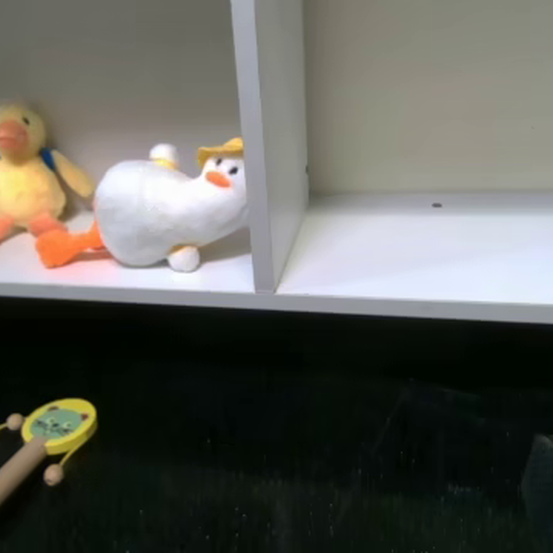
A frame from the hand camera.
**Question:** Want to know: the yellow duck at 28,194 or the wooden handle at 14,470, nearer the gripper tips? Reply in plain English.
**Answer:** Should be the wooden handle.

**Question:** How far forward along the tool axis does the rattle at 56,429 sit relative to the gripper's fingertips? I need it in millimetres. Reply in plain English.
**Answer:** Roughly 174 mm ahead of the tips.

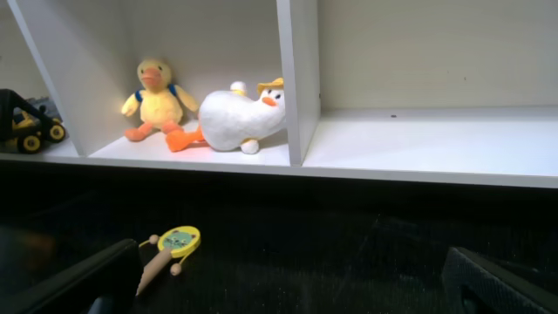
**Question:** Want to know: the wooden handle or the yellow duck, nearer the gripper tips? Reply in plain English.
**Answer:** Should be the wooden handle.

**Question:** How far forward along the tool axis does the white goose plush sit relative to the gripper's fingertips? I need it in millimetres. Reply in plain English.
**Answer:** Roughly 250 mm ahead of the tips.

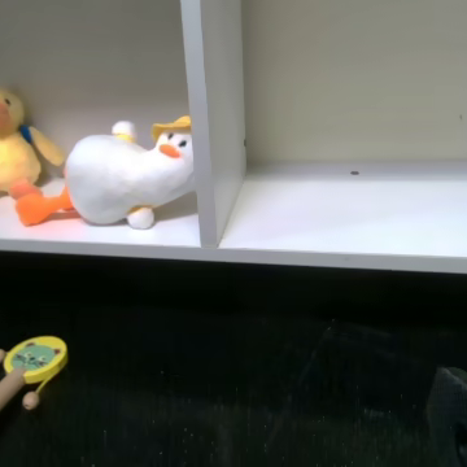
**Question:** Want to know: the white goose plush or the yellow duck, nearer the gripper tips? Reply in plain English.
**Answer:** Should be the white goose plush.

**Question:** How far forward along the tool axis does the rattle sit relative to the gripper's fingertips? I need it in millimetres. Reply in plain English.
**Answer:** Roughly 178 mm ahead of the tips.

